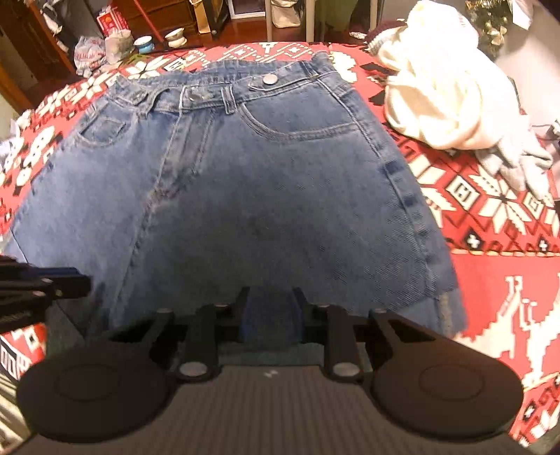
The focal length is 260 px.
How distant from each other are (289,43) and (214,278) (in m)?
0.349

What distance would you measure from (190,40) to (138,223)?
63.81 inches

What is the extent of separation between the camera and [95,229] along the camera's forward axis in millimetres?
214

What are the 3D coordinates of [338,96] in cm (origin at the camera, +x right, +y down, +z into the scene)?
(7.1, -14.3, 24.3)

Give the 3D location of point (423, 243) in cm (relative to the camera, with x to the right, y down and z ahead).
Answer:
(12.4, 1.0, 18.5)

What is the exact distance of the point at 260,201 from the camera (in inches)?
8.18

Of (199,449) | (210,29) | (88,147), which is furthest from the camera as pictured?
(210,29)

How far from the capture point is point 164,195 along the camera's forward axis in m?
0.215

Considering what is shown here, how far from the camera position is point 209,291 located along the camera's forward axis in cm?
18.5

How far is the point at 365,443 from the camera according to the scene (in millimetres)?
33

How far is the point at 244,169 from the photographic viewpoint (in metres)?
0.220

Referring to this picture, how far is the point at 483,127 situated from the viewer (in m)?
0.164

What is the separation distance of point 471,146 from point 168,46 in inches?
67.82

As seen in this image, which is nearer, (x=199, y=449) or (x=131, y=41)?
(x=199, y=449)

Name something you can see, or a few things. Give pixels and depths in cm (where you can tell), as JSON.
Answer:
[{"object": "crumpled cream garment", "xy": [445, 94], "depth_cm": 17.4}, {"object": "red-and-white patterned tabletop", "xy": [496, 280]}]

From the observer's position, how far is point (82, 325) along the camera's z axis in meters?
0.183

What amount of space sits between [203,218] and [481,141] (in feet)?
0.885

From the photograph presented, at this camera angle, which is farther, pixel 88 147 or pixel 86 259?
pixel 88 147
